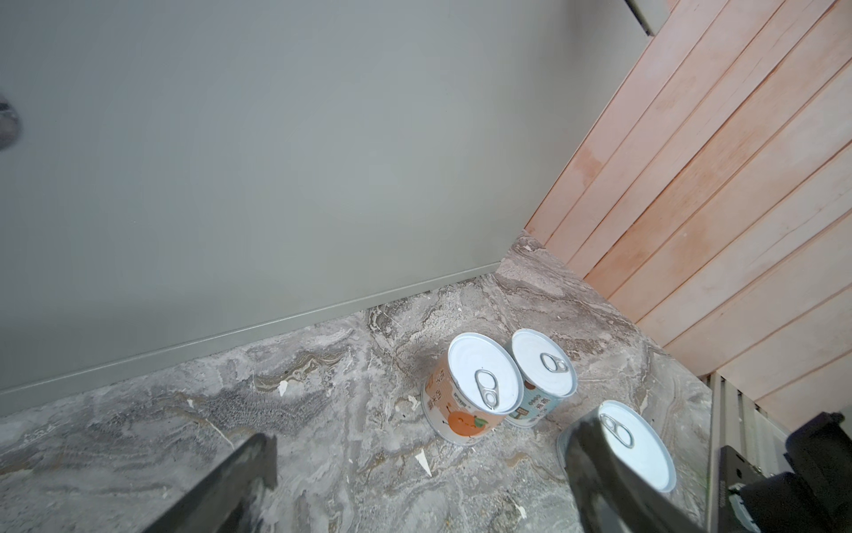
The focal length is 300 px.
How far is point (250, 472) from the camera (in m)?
0.079
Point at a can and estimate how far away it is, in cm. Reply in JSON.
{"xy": [471, 389], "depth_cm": 24.6}
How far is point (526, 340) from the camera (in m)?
0.318
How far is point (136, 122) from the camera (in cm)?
13.0
